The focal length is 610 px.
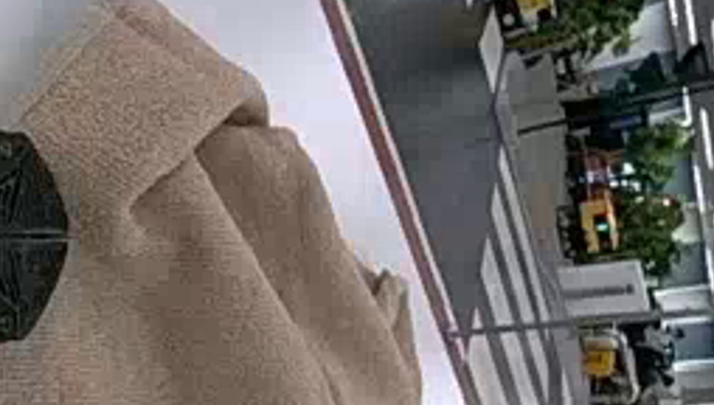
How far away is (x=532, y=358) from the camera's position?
5.892 metres

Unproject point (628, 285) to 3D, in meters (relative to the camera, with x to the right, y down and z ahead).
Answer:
(3.028, 0.955, 7.328)

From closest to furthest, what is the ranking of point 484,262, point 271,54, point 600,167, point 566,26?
point 271,54 → point 484,262 → point 566,26 → point 600,167

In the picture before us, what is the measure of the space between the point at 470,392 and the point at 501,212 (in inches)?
95.73

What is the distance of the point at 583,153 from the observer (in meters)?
13.409

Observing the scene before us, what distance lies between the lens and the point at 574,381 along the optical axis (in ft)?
26.661

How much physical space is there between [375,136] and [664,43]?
11.532 m

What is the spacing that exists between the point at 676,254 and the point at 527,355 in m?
5.500

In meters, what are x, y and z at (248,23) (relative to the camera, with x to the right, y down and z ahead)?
(-0.068, -0.110, 0.376)

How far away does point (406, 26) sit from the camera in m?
4.045

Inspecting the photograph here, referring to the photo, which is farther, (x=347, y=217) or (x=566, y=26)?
(x=566, y=26)

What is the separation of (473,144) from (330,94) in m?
4.986

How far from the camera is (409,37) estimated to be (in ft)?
13.233

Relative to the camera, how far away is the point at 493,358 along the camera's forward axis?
176.52 inches

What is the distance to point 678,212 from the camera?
10.377 metres

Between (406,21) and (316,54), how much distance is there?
12.409ft

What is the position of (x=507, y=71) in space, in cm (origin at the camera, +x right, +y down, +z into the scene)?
(178.2, -157.8, 782.3)

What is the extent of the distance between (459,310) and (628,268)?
4357 millimetres

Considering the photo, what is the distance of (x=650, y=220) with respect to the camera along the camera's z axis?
1040.9cm

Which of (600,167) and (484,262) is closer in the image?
(484,262)

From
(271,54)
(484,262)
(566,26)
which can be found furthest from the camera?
(566,26)

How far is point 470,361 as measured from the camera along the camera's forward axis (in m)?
3.870
